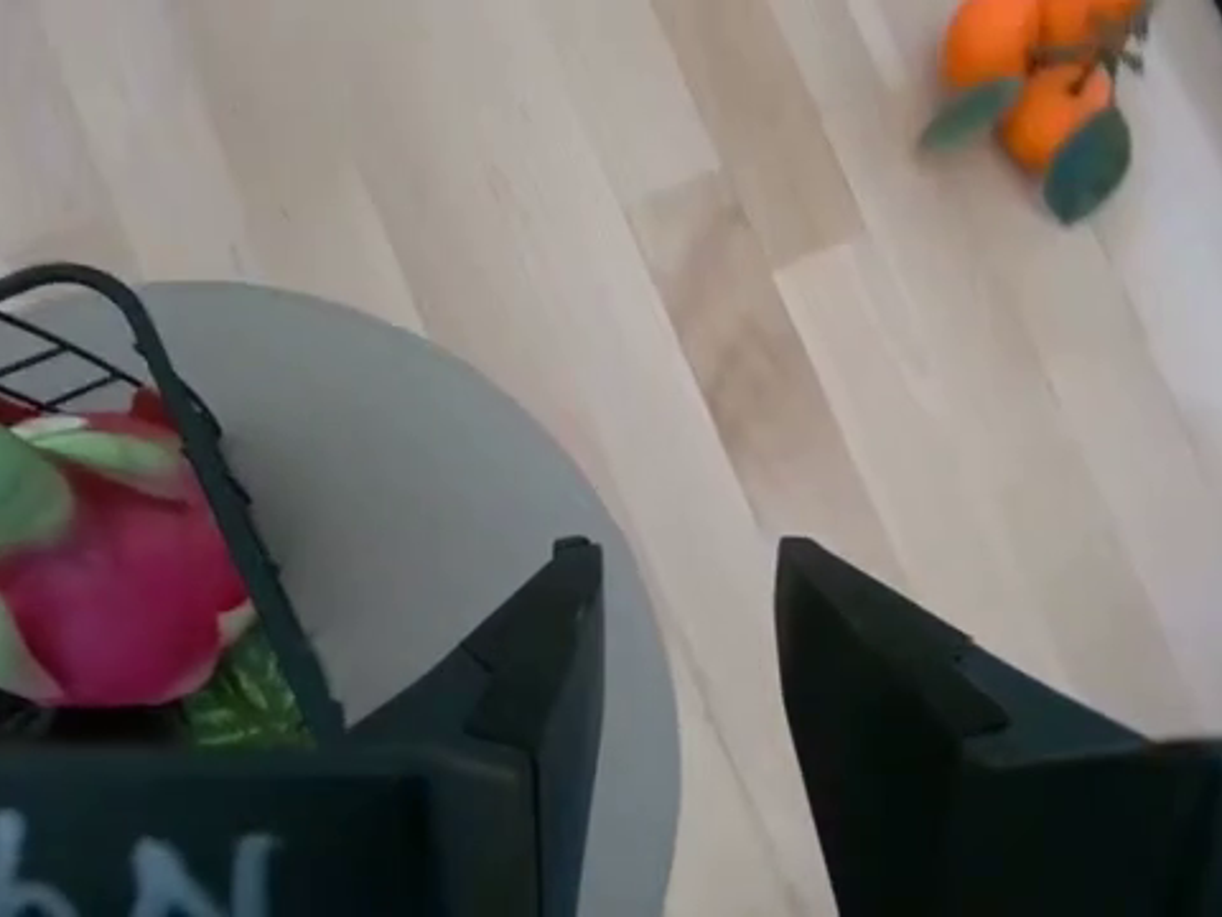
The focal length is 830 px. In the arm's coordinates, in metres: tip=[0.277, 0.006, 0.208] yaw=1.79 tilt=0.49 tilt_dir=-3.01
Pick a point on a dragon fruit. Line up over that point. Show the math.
Dragon fruit: at (62, 576)
Where the gripper would land: (590, 574)
Offset right in the image ≈ -0.136 m
Offset up in the image ≈ 0.000 m
Image right, in the arm's axes = (cos(yaw), sin(yaw)) = (cos(1.79), sin(1.79)) = (-0.217, 0.976)
Image up, in the arm's axes = (-sin(yaw), cos(yaw)) = (-0.976, -0.217)
Move = offset right × image right + offset up × image up = -0.136 × (-0.217, 0.976) + 0.000 × (-0.976, -0.217) = (0.030, -0.133) m
Target = tip + move = (0.277, 0.006) + (0.030, -0.133) = (0.307, -0.127) m
Length of the move = √(0.030² + (-0.133)²) = 0.136 m
Lined up already (within 0.02 m)? 0.136 ≥ 0.02, so no
